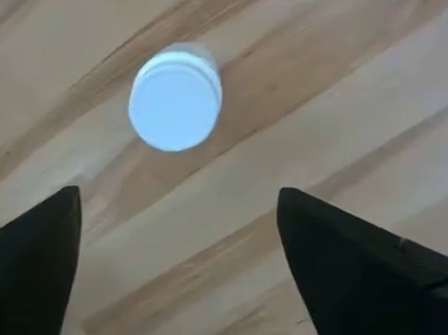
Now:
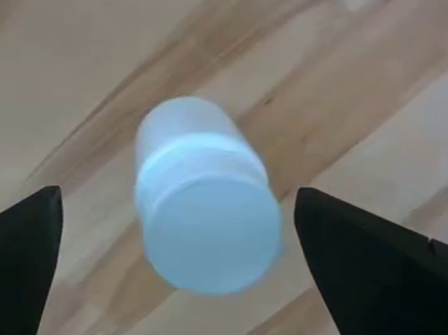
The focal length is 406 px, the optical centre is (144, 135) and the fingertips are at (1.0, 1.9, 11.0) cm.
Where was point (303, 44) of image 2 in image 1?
[277, 14]
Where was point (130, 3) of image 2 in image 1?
out of view
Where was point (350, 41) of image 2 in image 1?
[313, 16]
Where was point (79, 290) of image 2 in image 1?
[94, 183]
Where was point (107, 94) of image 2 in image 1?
[132, 34]
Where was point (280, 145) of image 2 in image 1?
[253, 90]
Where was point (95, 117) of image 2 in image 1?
[121, 51]
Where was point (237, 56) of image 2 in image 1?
[228, 18]
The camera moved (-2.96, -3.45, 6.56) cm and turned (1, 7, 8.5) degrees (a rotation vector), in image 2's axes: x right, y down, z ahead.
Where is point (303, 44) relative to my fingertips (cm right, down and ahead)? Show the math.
In image 1: (277, 14)
Lens distortion: small
Without the rotation = (277, 14) rotated by (-1, -7, -8.5) degrees = (206, 11)
Shift in x = 206 - 303 = -97 px
Pixels from centre = 206 - 144 = 62 px
Depth = (focal length * move right - pixels from centre * move ahead) / shift = (406 * (-2.96) - 62 * 6.56) / (-97) = (-1201.76 - 406.72) / (-97) = -1608.48 / (-97) = 16.6 cm
Right of the camera = (x - centre x) * depth / focal length = (303 - 144) * 16.6 / 406 = 6.5 cm
Down from the camera = (y - centre y) * depth / focal length = (44 - 135) * 16.6 / 406 = -3.7 cm
Offset = (right, down, depth) - fingertips = (6.5, -3.7, 16.6) - (1.0, 1.9, 11.0) = (5.5, -5.6, 5.6) cm
Is that point where the fingertips would close? no
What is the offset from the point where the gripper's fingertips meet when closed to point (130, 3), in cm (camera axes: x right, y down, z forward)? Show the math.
In image 1: out of view, so can't triangulate
Depth ≈ 16.3 cm
Right of the camera = (x - centre x) * depth / focal length = (130 - 144) * 16.3 / 406 = -0.6 cm
Down from the camera = (y - centre y) * depth / focal length = (3 - 135) * 16.3 / 406 = -5.3 cm
Offset = (right, down, depth) - fingertips = (-0.6, -5.3, 16.3) - (1.0, 1.9, 11.0) = (-1.6, -7.2, 5.3) cm
Is that point where the fingertips would close? no
